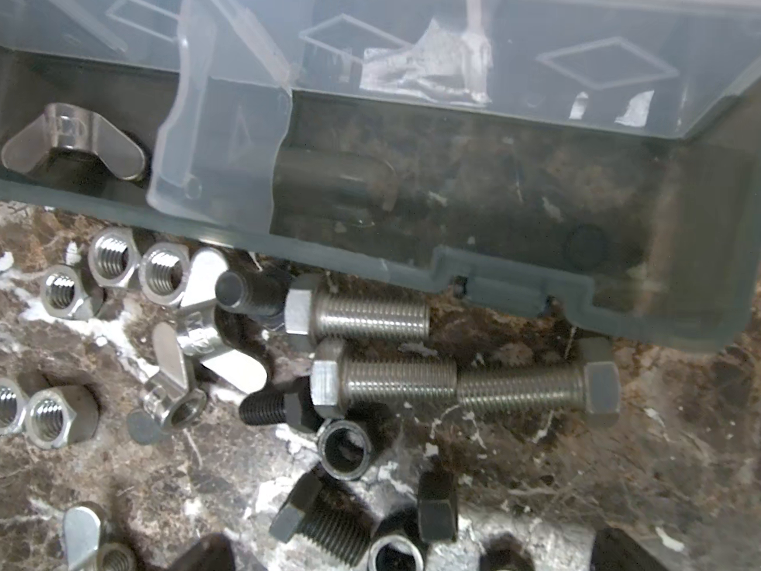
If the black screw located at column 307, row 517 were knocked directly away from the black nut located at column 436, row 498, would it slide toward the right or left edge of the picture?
left
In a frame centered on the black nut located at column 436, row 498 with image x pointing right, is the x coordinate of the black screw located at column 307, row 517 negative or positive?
negative
